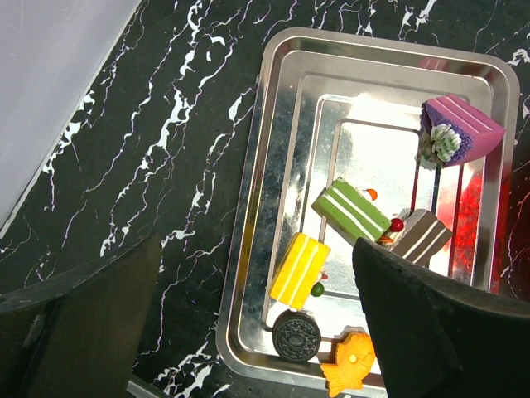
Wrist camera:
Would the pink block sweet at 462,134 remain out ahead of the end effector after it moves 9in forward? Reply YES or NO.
NO.
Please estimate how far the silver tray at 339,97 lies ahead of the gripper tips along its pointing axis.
It's 8.5in.
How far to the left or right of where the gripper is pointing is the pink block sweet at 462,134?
Something like 7.1in right.
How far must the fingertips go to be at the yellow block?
The gap is 6.0in.
